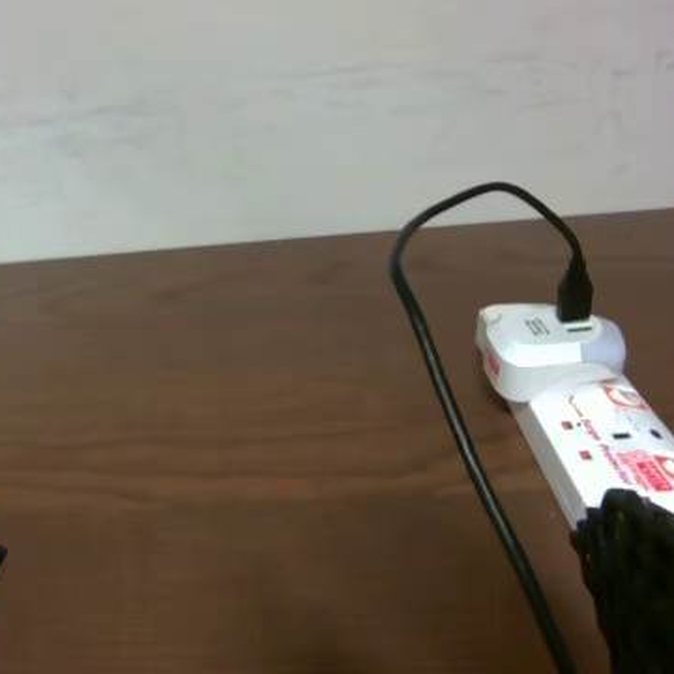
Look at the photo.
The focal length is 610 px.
Q: How far forward is the white adapter at (x=603, y=442), measured from the fingertips along where the gripper points?
A: Around 182 millimetres to go.
Q: Should the hand be moved left or right to match up with the white adapter at (x=603, y=442)?
A: For the white adapter at (x=603, y=442), it's right.
